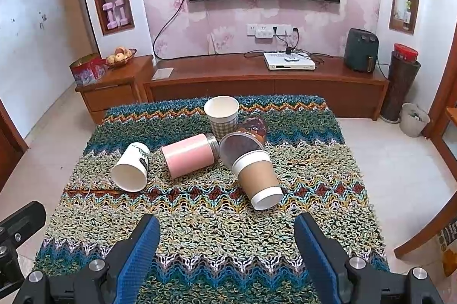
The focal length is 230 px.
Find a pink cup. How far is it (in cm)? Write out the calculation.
Position in the image: (187, 155)
Opposite edges: (166, 163), (217, 145)
Size in the image = sqrt((217 - 166)^2 + (163 - 145)^2) = 54 px
True size: about 9.9 cm
Distance from the camera = focal length * true size / size in the image = 230 * 9.9 / 54 = 42.2 cm
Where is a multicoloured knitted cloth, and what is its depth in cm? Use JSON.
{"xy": [227, 303], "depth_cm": 27.9}
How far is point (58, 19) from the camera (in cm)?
184.9
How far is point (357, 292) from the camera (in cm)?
5.9
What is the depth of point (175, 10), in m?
1.425
